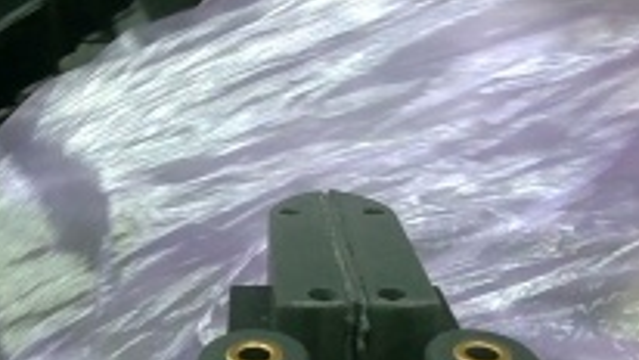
What depth would a depth sensor at the camera report for pixel (150, 190)? I need it in centimetres. No need to be exact. Don't use digits.

Seventeen centimetres.

So is pixel (342, 221) further from the camera than 6 centimetres, would you say? Write 1 for yes and 0 for no.

1

Of pixel (20, 85) and pixel (383, 305), which has the smaller depth?

Pixel (383, 305).

Quick sanity check: pixel (184, 311) more than 10 centimetres out from the camera? Write 1 for yes and 0 for no.

1

Could you work out the distance between pixel (150, 190) and pixel (342, 221)? I need it in centimetres. No need to be exact. Don't use digits.

Seven centimetres.

